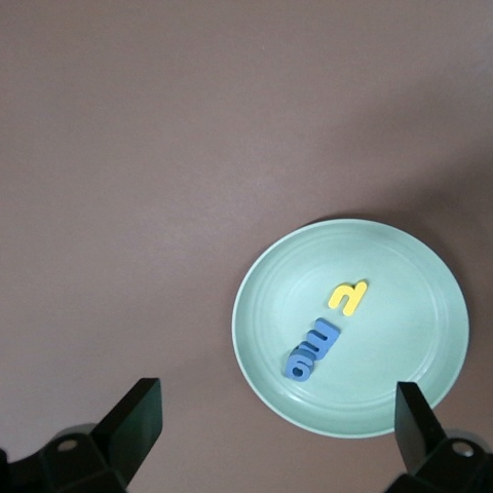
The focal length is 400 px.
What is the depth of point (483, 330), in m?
0.351
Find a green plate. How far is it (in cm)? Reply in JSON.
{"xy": [425, 288], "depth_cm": 33.8}
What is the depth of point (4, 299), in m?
0.393
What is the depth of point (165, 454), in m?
0.413
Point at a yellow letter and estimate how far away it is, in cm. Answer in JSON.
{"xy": [351, 296], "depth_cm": 34.4}
